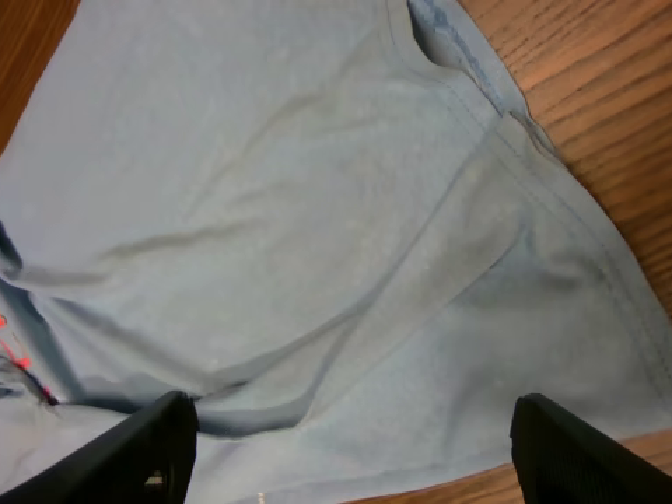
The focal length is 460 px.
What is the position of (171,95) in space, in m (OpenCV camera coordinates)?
(-0.096, -0.092, 0.269)

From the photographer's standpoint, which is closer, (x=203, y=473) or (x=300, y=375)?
(x=300, y=375)

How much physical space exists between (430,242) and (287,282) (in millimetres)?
88

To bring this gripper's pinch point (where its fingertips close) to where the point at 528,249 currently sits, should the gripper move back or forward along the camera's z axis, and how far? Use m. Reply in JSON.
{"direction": "forward", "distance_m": 0.102}

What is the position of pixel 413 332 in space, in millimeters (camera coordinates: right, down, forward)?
(40, 41, 233)

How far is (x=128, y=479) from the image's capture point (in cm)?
7.0

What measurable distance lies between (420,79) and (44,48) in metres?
0.264

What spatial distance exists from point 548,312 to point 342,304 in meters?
0.104

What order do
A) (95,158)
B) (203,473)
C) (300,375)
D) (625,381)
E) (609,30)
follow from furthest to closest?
(203,473)
(95,158)
(300,375)
(625,381)
(609,30)

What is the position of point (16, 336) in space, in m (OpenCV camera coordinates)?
(-0.278, 0.074, 0.403)

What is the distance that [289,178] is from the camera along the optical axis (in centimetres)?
24.6

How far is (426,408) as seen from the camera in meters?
0.238

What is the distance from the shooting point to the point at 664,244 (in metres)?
0.176

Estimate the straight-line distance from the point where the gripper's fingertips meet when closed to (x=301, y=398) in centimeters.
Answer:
18.8

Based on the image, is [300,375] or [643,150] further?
[300,375]

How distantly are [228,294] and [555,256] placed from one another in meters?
0.186

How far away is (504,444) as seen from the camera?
222 millimetres

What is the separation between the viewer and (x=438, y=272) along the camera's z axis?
0.218m

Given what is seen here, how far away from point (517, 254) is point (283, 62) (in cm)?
14.9

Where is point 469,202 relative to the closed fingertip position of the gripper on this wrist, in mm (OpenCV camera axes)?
(57, -57, 109)

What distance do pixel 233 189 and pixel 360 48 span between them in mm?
106

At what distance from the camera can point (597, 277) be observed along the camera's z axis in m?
0.186

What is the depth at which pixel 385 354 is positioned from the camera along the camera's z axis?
0.243 m

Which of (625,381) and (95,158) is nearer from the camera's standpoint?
(625,381)

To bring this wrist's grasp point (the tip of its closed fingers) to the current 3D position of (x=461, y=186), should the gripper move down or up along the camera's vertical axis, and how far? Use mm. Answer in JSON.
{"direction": "up", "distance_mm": 64}

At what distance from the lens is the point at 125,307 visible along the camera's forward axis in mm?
329

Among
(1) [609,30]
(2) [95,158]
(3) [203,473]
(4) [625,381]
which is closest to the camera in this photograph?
(1) [609,30]
